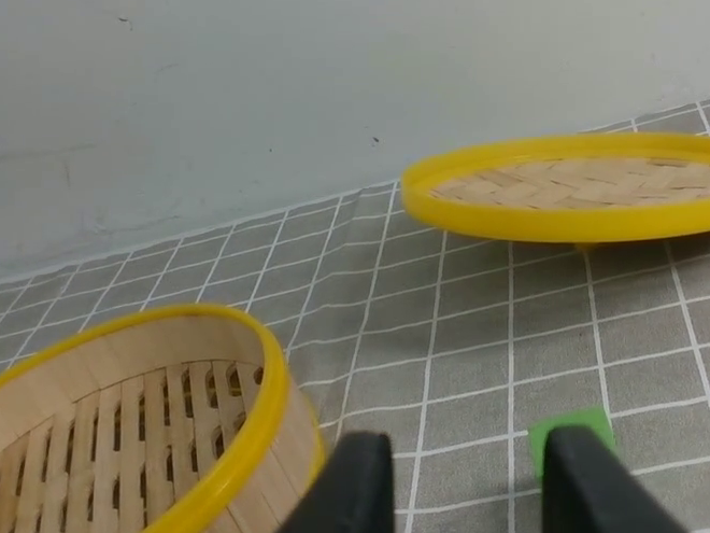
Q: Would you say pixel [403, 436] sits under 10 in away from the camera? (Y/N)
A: N
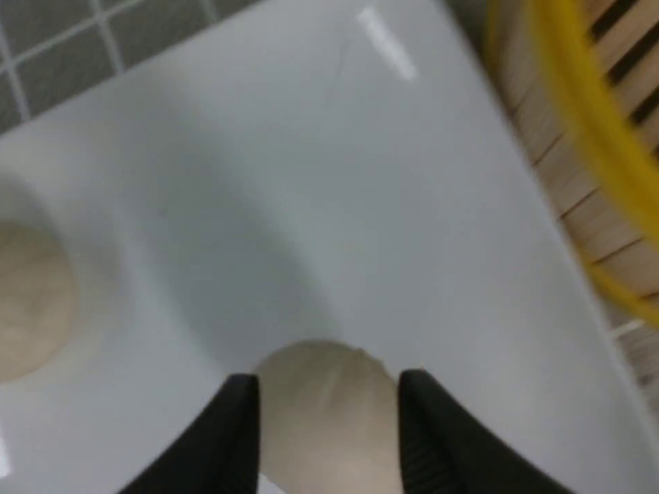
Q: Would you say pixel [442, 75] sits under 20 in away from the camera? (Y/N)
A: Y
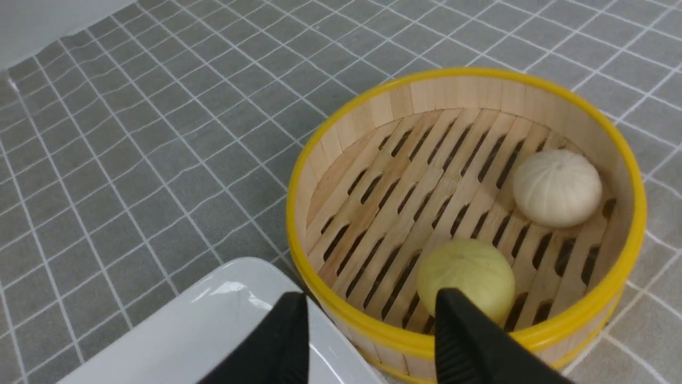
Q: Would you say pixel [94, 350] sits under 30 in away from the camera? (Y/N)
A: Y
